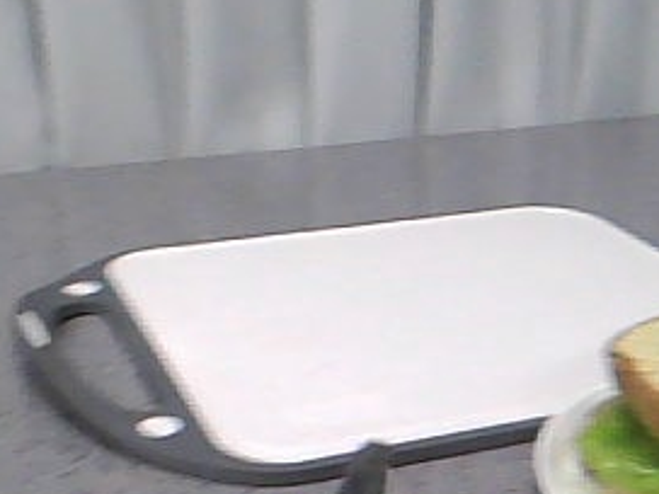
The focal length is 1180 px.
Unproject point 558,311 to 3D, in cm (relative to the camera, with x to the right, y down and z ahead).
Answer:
(11.4, 3.2, 59.1)

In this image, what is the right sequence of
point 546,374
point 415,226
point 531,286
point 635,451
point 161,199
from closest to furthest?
point 635,451
point 546,374
point 531,286
point 415,226
point 161,199

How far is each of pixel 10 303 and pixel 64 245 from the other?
3.29 inches

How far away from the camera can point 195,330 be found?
558mm

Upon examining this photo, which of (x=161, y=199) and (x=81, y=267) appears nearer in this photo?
(x=81, y=267)

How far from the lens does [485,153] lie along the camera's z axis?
0.877 metres

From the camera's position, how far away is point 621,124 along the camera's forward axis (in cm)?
96.2

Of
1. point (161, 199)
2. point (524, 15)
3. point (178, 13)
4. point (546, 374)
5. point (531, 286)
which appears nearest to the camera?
point (546, 374)

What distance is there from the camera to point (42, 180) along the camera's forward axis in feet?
2.582

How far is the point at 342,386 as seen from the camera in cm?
51.0

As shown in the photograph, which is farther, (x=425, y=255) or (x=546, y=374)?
(x=425, y=255)

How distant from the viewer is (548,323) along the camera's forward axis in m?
0.579

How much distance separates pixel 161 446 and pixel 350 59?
473mm

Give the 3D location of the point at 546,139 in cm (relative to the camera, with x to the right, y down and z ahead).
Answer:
(16.7, -8.2, 91.7)

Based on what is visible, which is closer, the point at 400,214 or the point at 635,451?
the point at 635,451

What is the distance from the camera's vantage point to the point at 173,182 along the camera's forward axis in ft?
2.592

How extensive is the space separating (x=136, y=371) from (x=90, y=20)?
1.090 feet

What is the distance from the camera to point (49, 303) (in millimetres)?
572

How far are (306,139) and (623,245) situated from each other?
0.947ft

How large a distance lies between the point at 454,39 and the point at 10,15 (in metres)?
0.326

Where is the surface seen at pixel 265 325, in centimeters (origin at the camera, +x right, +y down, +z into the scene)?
(-3.1, 3.8, 56.6)

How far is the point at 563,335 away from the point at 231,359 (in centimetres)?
15.9

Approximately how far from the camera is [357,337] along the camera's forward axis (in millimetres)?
558
